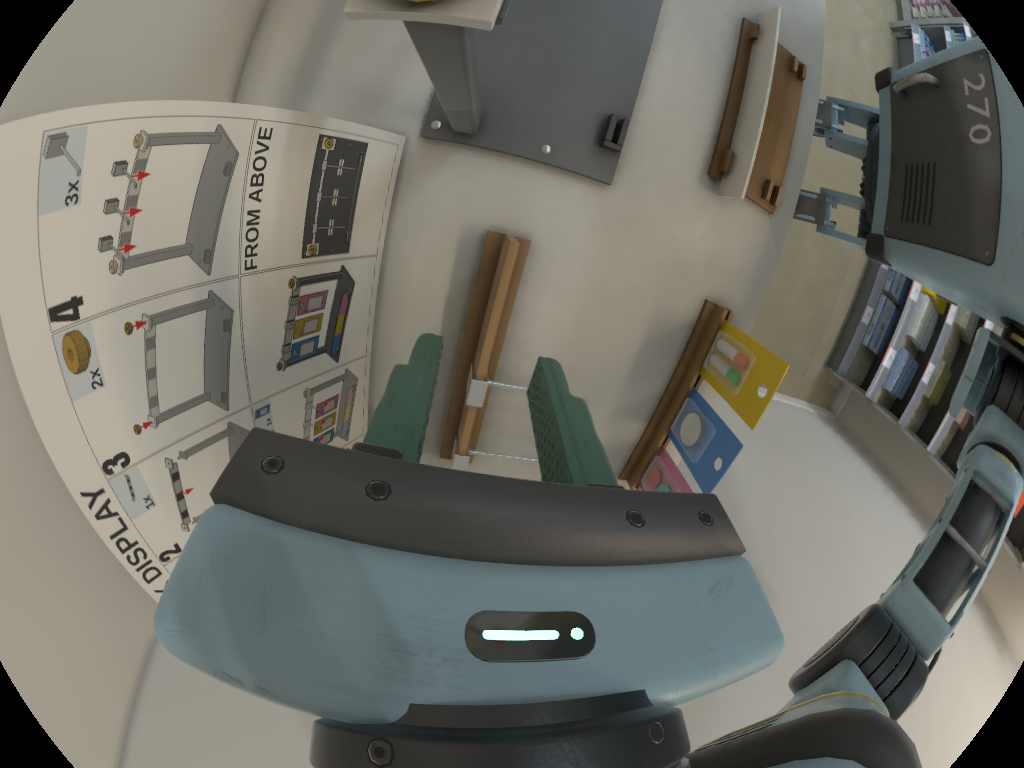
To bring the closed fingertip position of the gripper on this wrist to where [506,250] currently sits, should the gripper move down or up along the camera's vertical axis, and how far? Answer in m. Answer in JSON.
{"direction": "up", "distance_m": 0.091}

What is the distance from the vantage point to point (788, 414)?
1.29m

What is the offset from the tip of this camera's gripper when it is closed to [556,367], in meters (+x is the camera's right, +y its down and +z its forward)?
(0.029, 0.001, -0.008)

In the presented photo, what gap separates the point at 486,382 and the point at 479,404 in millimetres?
23

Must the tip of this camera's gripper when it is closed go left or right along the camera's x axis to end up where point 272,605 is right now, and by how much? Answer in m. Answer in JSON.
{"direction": "left", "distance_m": 0.021}

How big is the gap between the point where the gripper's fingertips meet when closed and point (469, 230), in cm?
18.9

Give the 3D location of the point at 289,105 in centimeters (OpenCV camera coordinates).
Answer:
(-20.6, -25.7, 20.4)

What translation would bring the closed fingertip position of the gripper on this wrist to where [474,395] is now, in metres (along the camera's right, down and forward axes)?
(-0.021, 0.018, 0.147)

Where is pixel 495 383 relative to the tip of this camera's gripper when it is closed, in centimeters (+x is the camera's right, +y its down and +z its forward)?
(-0.4, 0.8, 16.8)

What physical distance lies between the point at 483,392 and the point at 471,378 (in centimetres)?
1.6

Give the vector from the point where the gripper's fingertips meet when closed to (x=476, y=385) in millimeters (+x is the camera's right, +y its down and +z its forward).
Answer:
(-19, 9, 142)

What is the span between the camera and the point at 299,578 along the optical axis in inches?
1.46

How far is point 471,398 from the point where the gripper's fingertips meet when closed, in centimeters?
15.2

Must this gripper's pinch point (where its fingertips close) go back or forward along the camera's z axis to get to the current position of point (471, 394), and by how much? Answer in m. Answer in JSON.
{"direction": "forward", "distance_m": 0.146}

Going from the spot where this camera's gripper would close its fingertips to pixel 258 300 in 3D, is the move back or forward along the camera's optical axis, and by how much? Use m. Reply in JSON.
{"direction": "forward", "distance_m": 0.040}

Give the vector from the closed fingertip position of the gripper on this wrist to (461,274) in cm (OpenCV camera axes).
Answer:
(-3.5, -9.2, 15.6)

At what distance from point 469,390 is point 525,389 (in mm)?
57

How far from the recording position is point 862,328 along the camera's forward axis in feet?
3.84

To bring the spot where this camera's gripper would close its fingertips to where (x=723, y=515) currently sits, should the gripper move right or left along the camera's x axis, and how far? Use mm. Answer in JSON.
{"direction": "right", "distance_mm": 63}

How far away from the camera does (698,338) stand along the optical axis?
0.35 meters
